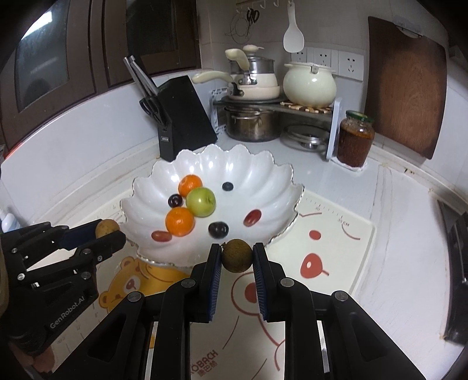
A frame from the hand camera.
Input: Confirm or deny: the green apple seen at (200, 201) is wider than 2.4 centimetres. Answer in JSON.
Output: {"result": true}
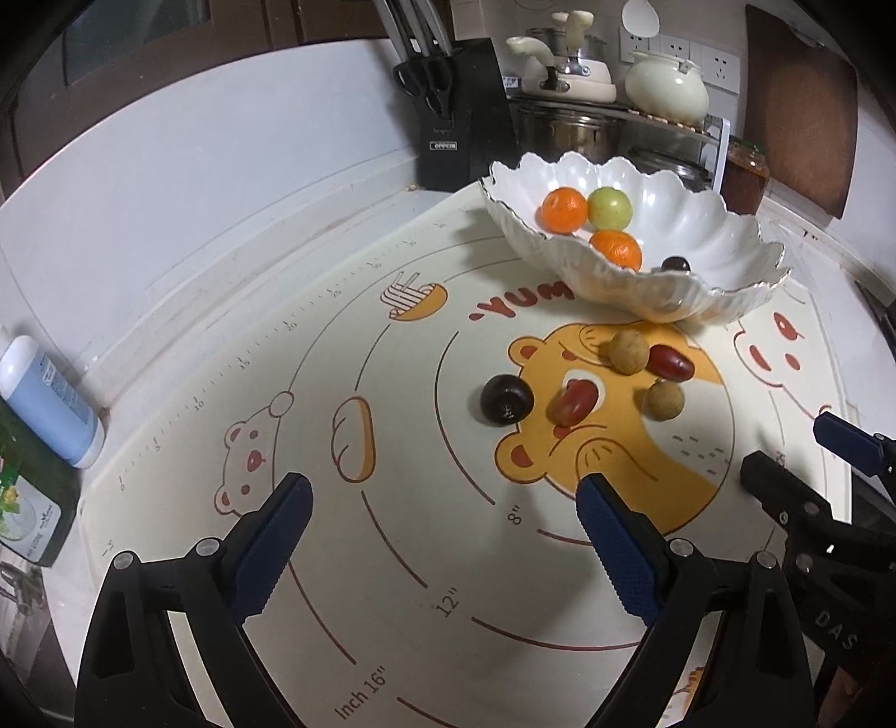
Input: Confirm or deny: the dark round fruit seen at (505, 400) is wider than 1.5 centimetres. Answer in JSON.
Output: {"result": true}
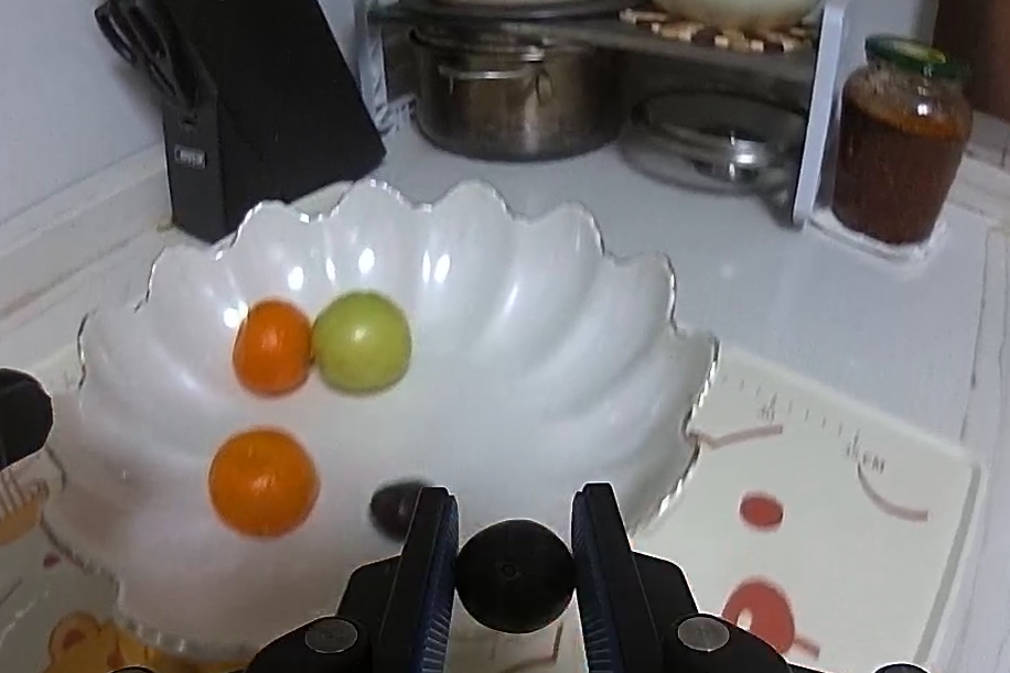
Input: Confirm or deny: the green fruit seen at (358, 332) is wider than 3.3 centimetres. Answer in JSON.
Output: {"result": true}
